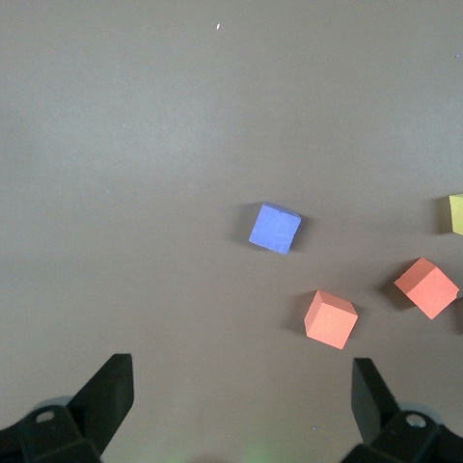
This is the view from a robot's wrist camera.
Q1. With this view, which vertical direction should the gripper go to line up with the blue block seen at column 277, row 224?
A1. up

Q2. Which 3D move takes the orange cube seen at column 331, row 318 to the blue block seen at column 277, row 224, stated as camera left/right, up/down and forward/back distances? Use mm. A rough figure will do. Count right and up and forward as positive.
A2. (-82, 142, -23)

